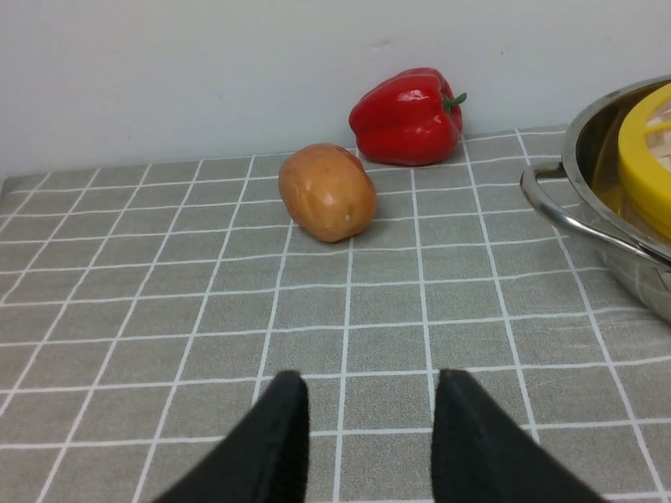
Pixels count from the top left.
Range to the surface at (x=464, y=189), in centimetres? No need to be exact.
~49 centimetres
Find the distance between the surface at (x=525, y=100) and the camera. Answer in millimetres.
~559 millimetres
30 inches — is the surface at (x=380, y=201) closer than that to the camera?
yes
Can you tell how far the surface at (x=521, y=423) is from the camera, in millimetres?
~298 millimetres
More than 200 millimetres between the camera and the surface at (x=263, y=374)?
yes
